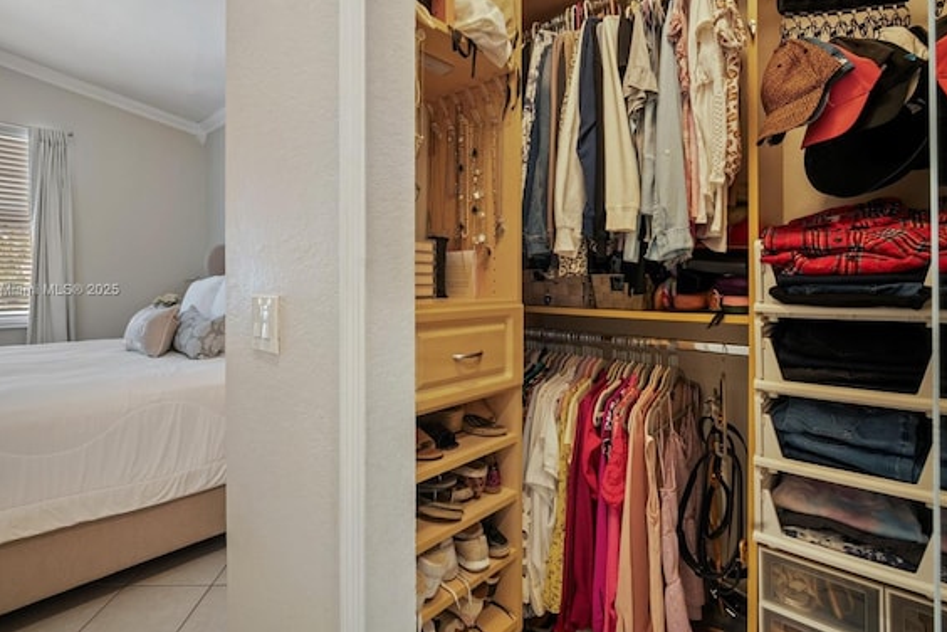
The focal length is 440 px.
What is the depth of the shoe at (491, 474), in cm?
130.5
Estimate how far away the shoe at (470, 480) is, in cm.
123.8
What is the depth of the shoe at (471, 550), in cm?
119.6
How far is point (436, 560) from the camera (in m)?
1.07
